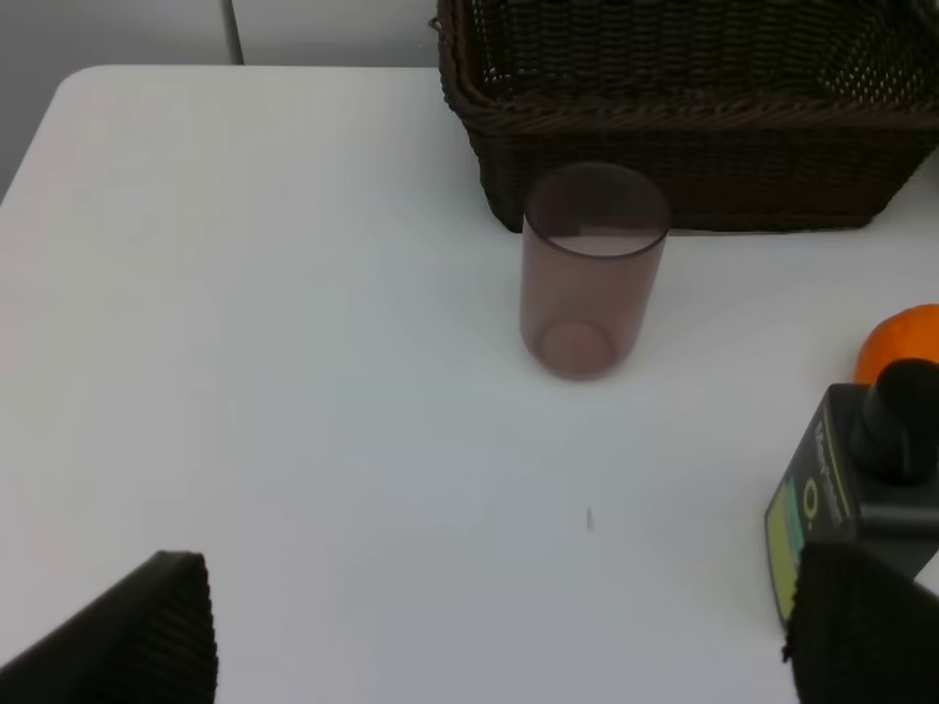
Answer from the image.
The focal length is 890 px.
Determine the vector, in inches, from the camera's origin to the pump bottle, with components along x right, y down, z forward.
[5.1, 1.9, 12.0]
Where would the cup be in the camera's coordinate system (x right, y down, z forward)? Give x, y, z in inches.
[2.0, -1.5, 15.7]
